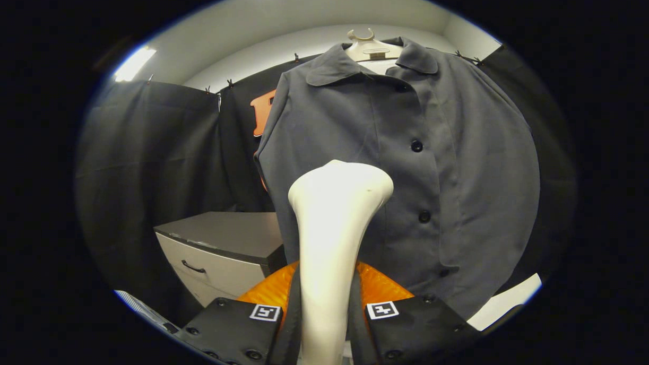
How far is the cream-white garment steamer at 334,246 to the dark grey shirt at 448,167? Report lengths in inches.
Just about 6.9 in.

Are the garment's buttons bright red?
No, the buttons on the garment are dark.

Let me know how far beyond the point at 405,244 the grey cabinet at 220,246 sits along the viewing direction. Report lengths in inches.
By about 3.4 in.

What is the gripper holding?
It is holding a smooth cream-white object with a flared head, which looks like a garment steamer.

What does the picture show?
A gripper holds a cream-white tool in front of a dark grey buttoned garment on a hanger, with a small drawer unit and black curtains behind.

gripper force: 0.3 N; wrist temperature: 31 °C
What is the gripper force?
0.3 N

